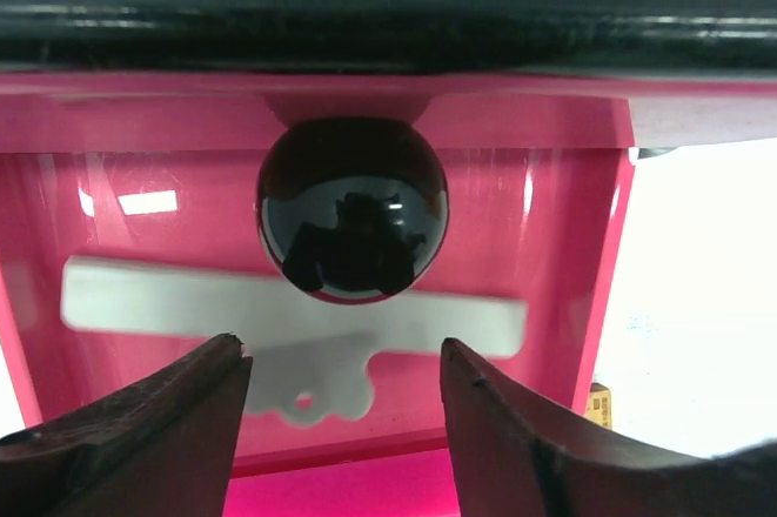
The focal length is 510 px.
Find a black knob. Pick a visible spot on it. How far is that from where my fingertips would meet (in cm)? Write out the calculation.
Where the fingertips would meet: at (339, 346), depth ~ 14.9 cm
Black knob: at (350, 190), depth ~ 7.4 cm
Ahead = object depth - fingertip depth = 7.4 - 14.9 = -7.5 cm
Right of the fingertips ~ 0.4 cm
Down from the fingertips ~ -3.1 cm
Straight-line distance = sqrt(ahead**2 + right**2 + down**2) = sqrt((-7.5)**2 + 0.4**2 + (-3.1)**2) = 8.1 cm
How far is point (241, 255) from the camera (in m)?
0.171
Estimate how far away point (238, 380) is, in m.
0.141
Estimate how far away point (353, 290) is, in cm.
8.1
